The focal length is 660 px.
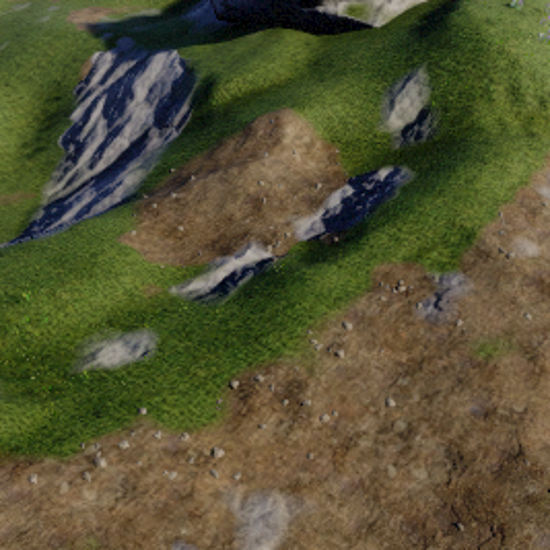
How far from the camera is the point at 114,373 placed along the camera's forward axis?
20665mm

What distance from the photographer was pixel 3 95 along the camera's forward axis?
44.8 m

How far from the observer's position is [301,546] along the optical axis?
1608 centimetres

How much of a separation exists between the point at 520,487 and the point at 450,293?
709 centimetres

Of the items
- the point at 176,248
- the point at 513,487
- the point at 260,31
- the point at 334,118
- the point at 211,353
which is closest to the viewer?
the point at 513,487

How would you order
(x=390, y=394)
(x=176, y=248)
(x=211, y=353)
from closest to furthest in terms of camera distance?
1. (x=390, y=394)
2. (x=211, y=353)
3. (x=176, y=248)

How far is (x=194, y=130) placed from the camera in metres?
34.8

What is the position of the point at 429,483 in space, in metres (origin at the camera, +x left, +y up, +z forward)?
(-3.86, -5.25, 17.19)

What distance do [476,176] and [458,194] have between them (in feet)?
4.78

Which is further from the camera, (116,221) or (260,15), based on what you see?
(260,15)

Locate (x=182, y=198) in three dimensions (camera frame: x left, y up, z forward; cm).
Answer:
(421, 344, 2914)

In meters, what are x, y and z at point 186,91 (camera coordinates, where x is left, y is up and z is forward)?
(5.17, 10.55, 37.22)

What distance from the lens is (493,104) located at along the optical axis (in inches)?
1181

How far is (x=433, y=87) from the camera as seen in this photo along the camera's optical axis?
31240 mm

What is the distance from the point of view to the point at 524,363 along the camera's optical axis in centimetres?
1985

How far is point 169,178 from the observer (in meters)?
31.7

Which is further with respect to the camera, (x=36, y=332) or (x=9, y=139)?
(x=9, y=139)

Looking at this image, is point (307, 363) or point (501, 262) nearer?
point (307, 363)

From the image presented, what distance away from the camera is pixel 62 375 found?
68.4 feet

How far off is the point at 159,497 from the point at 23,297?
419 inches

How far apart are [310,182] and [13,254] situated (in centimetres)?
1301

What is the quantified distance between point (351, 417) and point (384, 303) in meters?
4.60

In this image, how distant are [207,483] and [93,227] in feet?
45.9
